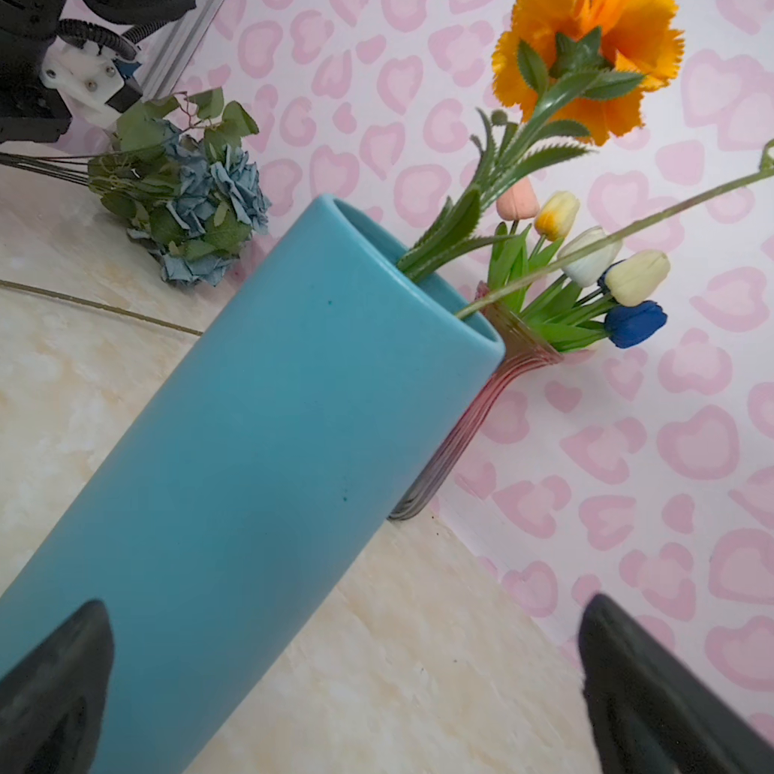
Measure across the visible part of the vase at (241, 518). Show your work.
Real span ≈ 7.8 cm
Edges: (128, 429), (330, 588)
Apparent span = √((330 − 128)² + (588 − 429)²) = 257 px
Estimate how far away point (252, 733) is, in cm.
24.8
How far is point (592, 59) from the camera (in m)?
0.22
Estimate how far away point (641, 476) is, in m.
0.53
